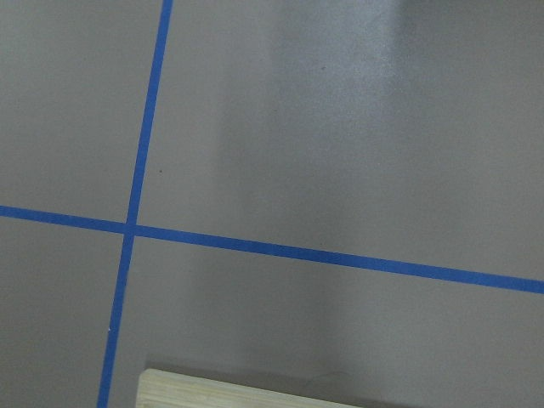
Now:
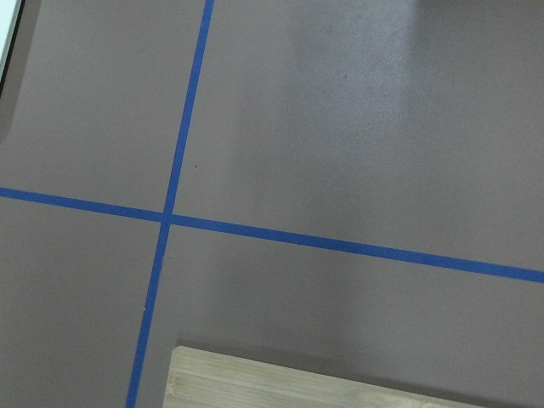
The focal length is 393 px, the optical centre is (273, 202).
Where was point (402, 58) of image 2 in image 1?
[386, 46]
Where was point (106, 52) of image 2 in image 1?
[57, 43]
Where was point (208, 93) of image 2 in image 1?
[172, 89]
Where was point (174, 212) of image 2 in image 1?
[138, 222]
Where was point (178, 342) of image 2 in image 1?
[146, 365]
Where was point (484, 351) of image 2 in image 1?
[477, 368]
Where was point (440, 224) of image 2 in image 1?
[429, 231]
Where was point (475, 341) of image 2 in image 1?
[467, 357]
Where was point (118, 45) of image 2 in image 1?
[70, 35]
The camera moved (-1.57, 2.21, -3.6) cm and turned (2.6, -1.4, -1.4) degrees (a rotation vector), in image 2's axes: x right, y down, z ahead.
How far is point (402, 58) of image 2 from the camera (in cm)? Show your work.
In image 1: (386, 46)
Lens distortion: small
Corrected for the turn = (386, 46) rotated by (-2.6, 1.4, 1.4) degrees = (398, 68)
Parallax in y = 68 - 58 = 10 px
Pixels from centre = 68 - 202 = -134 px
Depth = (focal length * move down - pixels from centre * move ahead) / parallax = (393 * 2.21 - (-134) * (-3.6)) / 10 = (868.53 - 482.4) / 10 = 386.13 / 10 = 38.6 cm
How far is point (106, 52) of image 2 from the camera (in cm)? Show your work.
In image 1: (57, 43)
Lens distortion: small
Corrected for the turn = (57, 43) rotated by (-2.6, 1.4, 1.4) degrees = (76, 60)
Parallax in x = 76 - 106 = -30 px
Pixels from centre = 76 - 273 = -197 px
Depth = (focal length * move right - pixels from centre * move ahead) / parallax = (393 * (-1.57) - (-197) * (-3.6)) / (-30) = (-617.01 - 709.2) / (-30) = -1326.21 / (-30) = 44.2 cm
